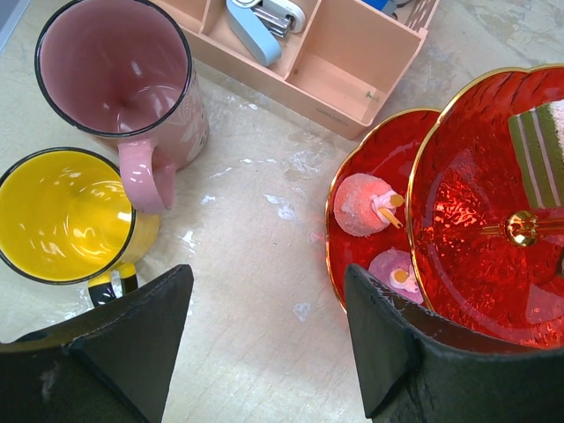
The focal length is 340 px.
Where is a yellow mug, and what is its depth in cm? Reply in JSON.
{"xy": [71, 226], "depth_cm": 28.6}
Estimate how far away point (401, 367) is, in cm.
7.8
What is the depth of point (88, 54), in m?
0.224
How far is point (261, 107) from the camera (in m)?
0.328
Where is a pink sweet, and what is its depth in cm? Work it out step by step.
Pixel: (357, 219)
Opposite edges: (359, 235), (364, 173)
Size in pixels = √((364 − 359)² + (235 − 173)²) = 62 px
True size ≈ 5.4 cm
Depth = focal length × true size / size in pixels = 340 × 5.4 / 62 = 29.6 cm
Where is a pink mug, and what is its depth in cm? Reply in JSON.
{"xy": [116, 75], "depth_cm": 26.1}
